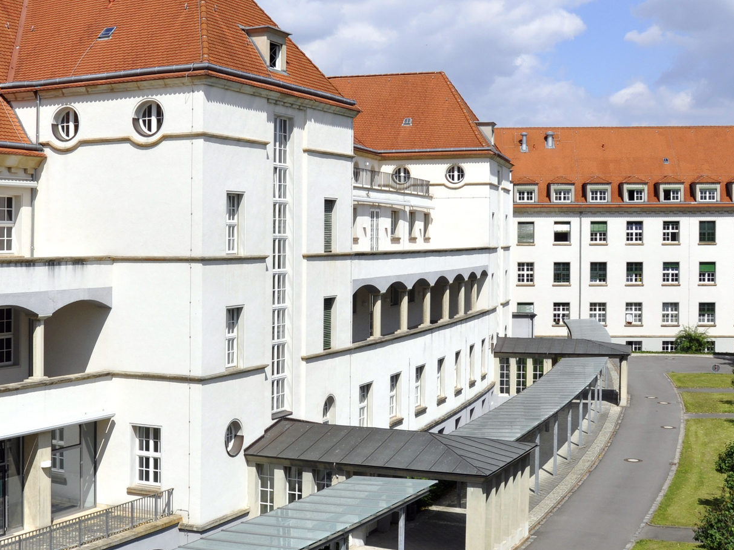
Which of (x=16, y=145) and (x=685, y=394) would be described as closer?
(x=16, y=145)

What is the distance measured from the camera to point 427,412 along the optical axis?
45536 millimetres

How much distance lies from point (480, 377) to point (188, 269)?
30533 millimetres

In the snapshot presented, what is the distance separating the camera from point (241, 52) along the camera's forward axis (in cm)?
3066

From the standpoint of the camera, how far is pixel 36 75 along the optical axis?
31332 mm

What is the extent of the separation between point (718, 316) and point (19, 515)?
64.5m

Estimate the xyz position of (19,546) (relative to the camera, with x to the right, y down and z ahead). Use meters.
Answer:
(-8.00, 6.26, 23.34)

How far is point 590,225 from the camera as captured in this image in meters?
81.5

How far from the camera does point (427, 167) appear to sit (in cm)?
5598

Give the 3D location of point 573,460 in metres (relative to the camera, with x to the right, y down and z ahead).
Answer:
(8.76, 7.93, 45.71)

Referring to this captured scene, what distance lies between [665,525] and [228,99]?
20277mm

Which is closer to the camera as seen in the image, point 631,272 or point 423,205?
point 423,205

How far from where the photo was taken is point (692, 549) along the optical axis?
3277cm

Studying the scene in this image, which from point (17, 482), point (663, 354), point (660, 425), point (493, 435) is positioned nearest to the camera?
point (17, 482)

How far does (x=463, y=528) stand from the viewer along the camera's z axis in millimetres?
35229

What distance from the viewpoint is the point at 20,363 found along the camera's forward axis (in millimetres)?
29556

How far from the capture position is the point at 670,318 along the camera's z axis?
8133 centimetres

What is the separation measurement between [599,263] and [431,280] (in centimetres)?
3827

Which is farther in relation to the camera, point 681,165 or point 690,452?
point 681,165

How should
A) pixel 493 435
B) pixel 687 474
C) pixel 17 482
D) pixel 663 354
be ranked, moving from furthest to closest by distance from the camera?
1. pixel 663 354
2. pixel 687 474
3. pixel 493 435
4. pixel 17 482

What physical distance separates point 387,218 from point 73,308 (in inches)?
876

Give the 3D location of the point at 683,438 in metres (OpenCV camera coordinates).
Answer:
(14.76, 7.70, 50.58)

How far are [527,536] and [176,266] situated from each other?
14535mm
